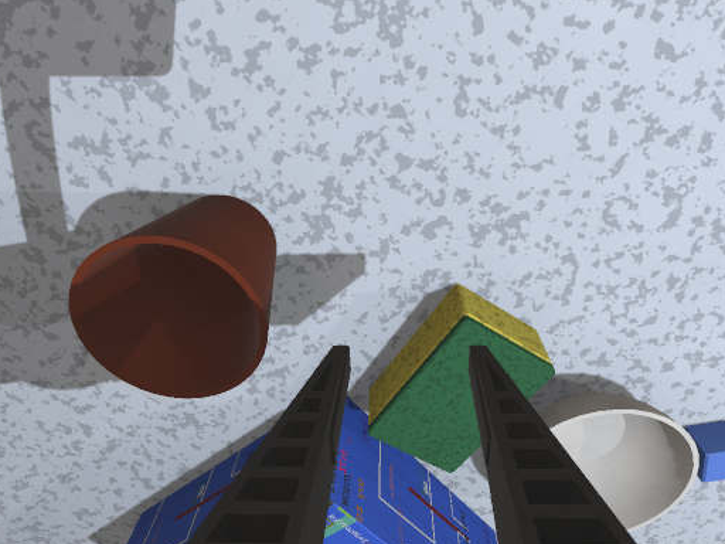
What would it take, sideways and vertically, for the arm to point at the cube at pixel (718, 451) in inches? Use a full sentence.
The end effector points straight at the cube at pixel (718, 451) after shifting 7.5 inches to the right and 5.1 inches down.
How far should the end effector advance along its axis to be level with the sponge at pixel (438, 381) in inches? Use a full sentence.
To be level with the sponge at pixel (438, 381), the gripper must still advance 2.7 inches.
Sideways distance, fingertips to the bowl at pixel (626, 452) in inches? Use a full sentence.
The lateral shift required before the jaws line up with the bowl at pixel (626, 452) is 5.7 inches to the right.
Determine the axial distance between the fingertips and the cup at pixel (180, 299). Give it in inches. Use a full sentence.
Along the gripper's pointing direction, the cup at pixel (180, 299) lies ahead of the fingertips by 2.9 inches.
